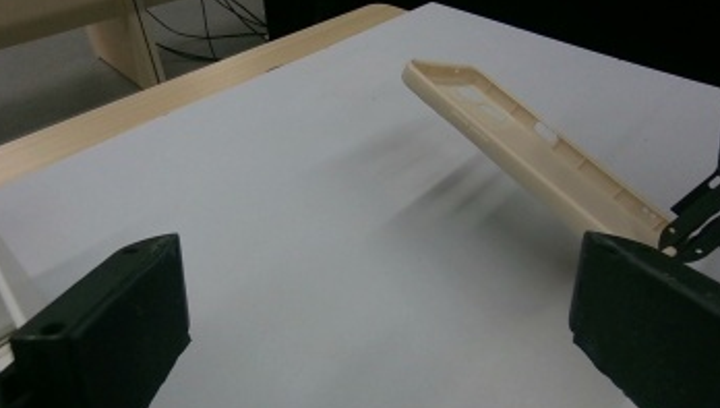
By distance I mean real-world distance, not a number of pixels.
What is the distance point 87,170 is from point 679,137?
1.601 feet

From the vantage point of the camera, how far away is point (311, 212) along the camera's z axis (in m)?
0.316

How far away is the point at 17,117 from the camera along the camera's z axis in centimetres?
165.2

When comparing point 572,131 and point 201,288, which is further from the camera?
point 572,131

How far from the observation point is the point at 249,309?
0.254m

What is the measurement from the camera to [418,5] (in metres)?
1.318

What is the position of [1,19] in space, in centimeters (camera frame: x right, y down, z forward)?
(-105.8, -54.2, 129.4)

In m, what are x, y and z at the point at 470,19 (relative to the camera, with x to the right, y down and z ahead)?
(0.138, -0.230, 0.575)

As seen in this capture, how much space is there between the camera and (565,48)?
513mm

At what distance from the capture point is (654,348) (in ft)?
0.249

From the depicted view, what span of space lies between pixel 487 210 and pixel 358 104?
0.552 ft

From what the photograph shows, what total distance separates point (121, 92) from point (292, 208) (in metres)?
1.793

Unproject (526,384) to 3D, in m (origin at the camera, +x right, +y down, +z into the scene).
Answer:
(0.084, 0.092, 0.227)

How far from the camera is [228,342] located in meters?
0.237

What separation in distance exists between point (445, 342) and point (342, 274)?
0.073 metres

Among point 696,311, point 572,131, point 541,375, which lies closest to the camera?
point 696,311

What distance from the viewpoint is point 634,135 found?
1.290 ft

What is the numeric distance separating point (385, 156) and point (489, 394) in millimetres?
201

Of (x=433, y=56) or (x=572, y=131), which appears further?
(x=433, y=56)

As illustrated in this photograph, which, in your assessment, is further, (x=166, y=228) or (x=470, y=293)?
(x=166, y=228)

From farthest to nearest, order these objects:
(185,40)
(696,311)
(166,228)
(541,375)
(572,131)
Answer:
(185,40)
(572,131)
(166,228)
(541,375)
(696,311)

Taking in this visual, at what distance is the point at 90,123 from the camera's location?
434 millimetres

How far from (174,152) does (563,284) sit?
0.304 meters
